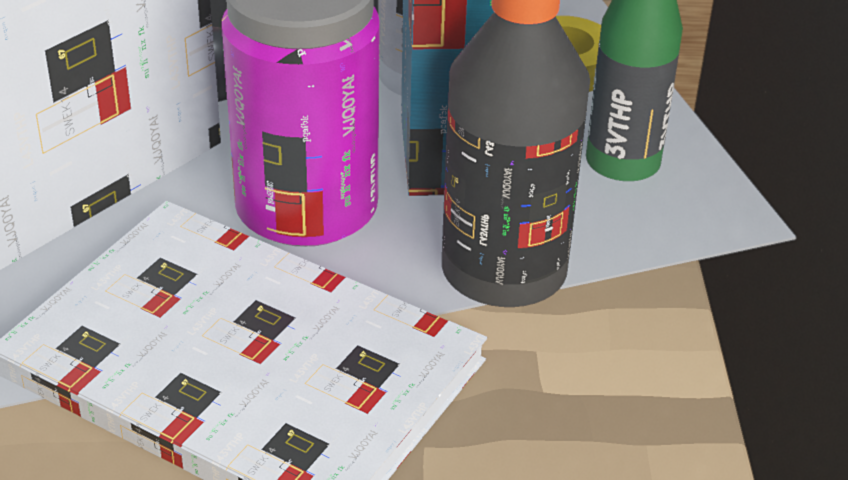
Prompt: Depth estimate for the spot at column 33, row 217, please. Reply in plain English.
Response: The camera is 74.0 cm from the spot at column 33, row 217.

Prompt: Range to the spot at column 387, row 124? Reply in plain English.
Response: The depth is 84.4 cm.

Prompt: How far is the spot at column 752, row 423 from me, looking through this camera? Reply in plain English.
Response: About 155.0 cm from the camera.

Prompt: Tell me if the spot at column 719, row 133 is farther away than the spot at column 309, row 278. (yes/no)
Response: yes

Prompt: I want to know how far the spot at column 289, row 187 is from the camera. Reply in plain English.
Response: 72.8 cm.

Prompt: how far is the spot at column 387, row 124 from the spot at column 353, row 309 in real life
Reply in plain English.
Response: My estimate is 17.3 cm.

